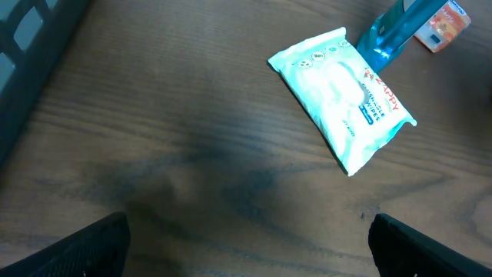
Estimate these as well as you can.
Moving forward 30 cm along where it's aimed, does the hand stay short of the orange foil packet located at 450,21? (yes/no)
no
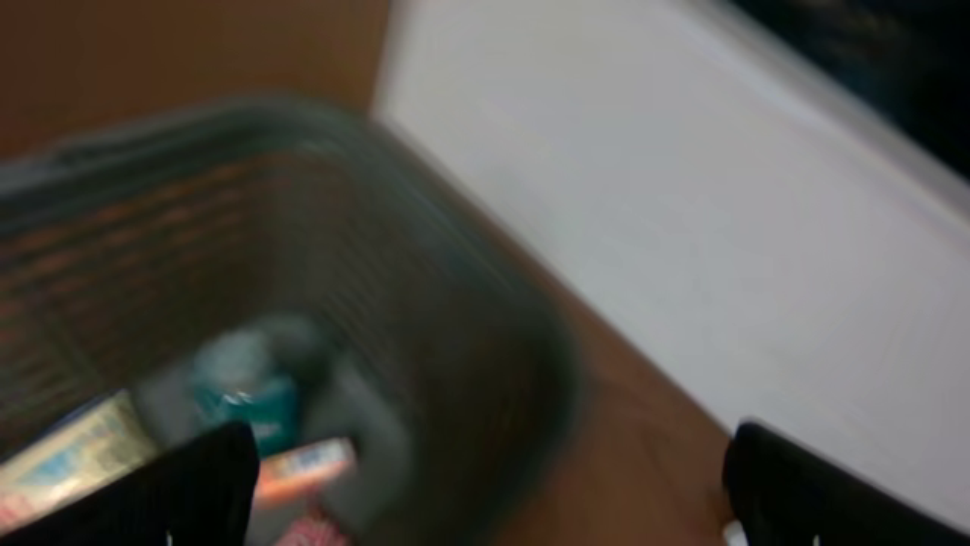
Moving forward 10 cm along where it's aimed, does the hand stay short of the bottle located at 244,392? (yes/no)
yes
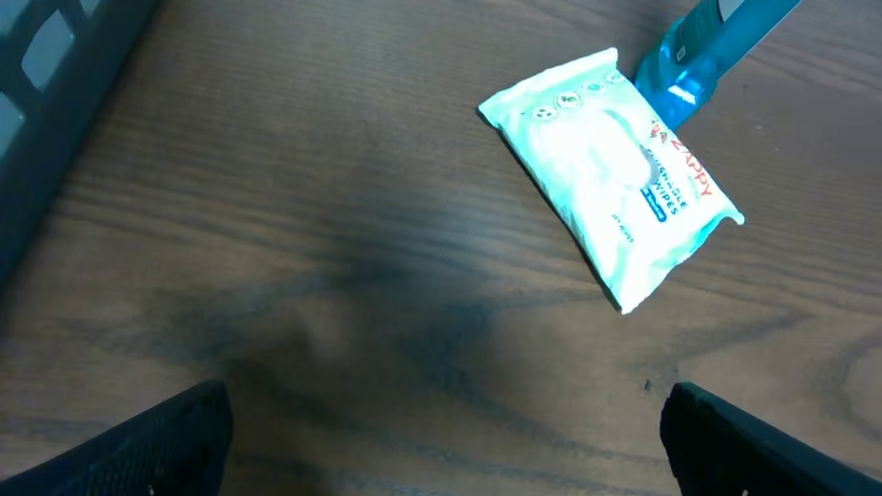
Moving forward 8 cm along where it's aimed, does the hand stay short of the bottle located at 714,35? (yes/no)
yes
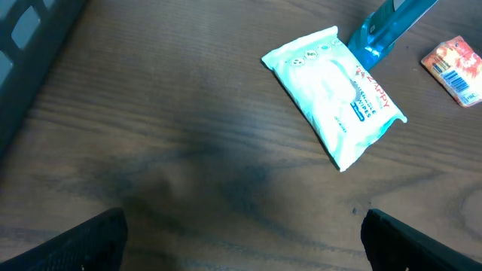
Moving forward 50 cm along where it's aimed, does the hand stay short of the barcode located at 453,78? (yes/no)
no
